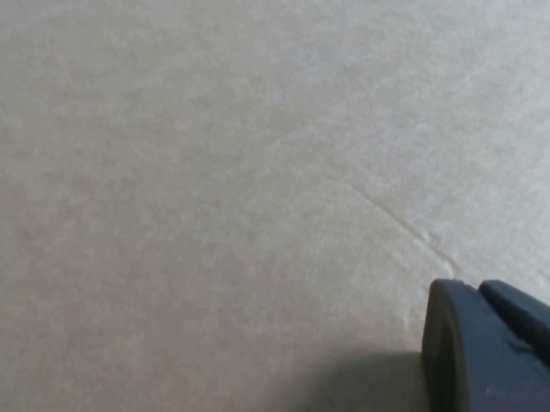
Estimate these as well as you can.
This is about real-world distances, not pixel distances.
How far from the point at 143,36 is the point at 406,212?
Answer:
Approx. 11.9 centimetres.
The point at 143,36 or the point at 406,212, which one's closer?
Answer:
The point at 406,212.
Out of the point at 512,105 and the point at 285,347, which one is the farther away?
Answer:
The point at 512,105.
